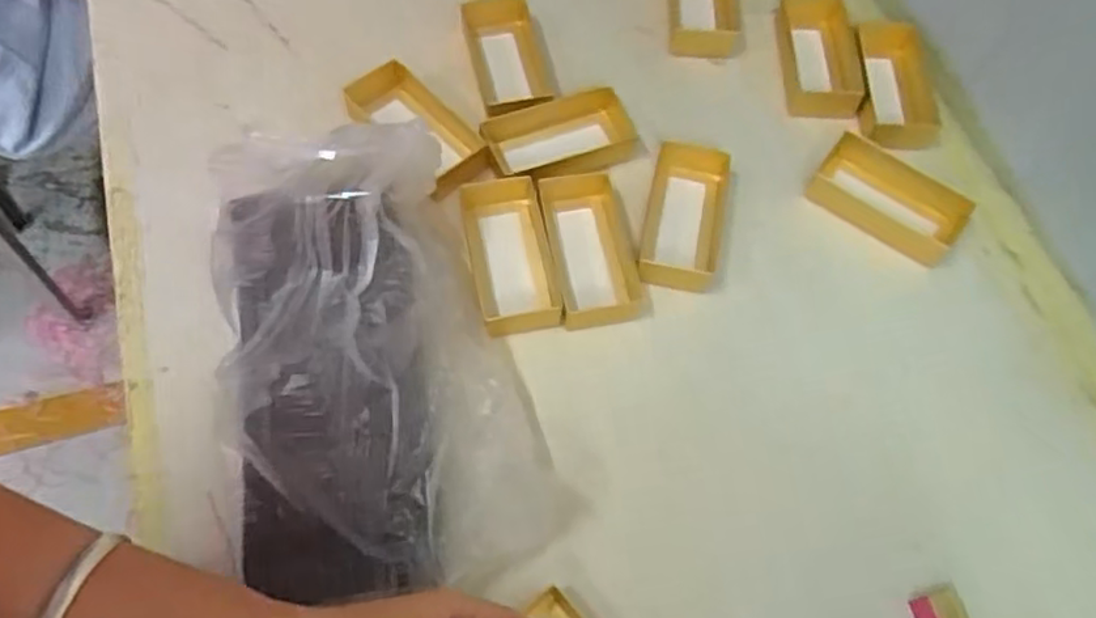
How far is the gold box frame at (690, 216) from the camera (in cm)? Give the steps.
Opposite edges: (697, 144), (674, 289)
Real span ~ 11.4 cm
Span in the image = sqrt((697 - 674)**2 + (289 - 144)**2) = 147 px
Focal length ~ 790 px
Distance = focal length * real span / span in the image = 790 * 11.4 / 147 = 61.3 cm
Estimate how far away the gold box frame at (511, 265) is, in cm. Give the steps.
Opposite edges: (492, 179), (526, 331)
Real span ~ 11.5 cm
Span in the image = sqrt((526 - 492)**2 + (331 - 179)**2) = 156 px
Distance = focal length * real span / span in the image = 790 * 11.5 / 156 = 58.2 cm
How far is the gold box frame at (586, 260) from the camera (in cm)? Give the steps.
Opposite edges: (578, 174), (608, 325)
Real span ~ 11.5 cm
Span in the image = sqrt((608 - 578)**2 + (325 - 174)**2) = 154 px
Distance = focal length * real span / span in the image = 790 * 11.5 / 154 = 59.0 cm
